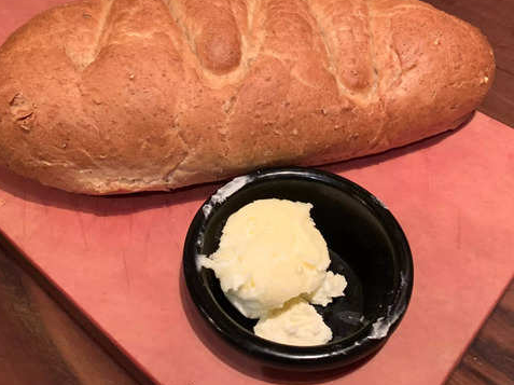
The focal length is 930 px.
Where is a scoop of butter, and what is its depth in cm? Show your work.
Location: (276, 270)
Endpoints: (246, 205), (313, 344)
Span in pixels = sqrt((313 - 246)**2 + (344 - 205)**2) = 154 px
Physical span ~ 5.5 cm
Depth = focal length * physical span / span in pixels = 930 * 5.5 / 154 = 33.2 cm
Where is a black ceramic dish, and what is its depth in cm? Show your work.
Location: (349, 257)
Endpoints: (190, 231), (410, 296)
Span in pixels = sqrt((410 - 190)**2 + (296 - 231)**2) = 229 px
Physical span ~ 8.4 cm
Depth = focal length * physical span / span in pixels = 930 * 8.4 / 229 = 34.1 cm
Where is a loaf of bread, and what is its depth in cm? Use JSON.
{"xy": [221, 82], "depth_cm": 36.3}
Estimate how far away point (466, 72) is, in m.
0.383
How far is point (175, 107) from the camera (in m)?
0.356
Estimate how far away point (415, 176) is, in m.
0.383
